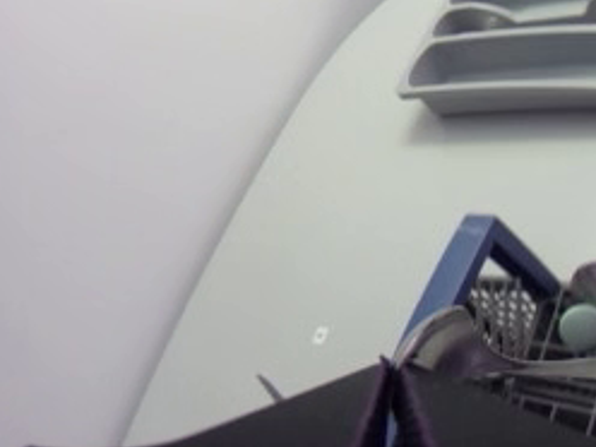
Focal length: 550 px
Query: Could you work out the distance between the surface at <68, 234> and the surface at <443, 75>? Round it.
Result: about 20 in
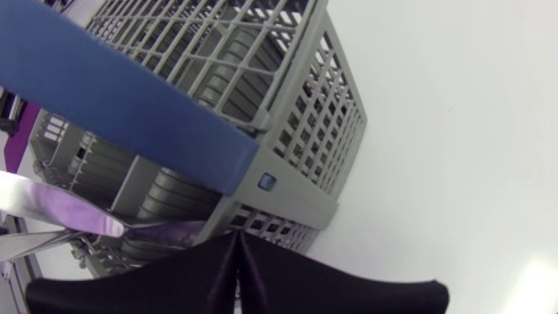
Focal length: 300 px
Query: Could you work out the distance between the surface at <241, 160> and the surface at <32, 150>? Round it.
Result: about 8 in
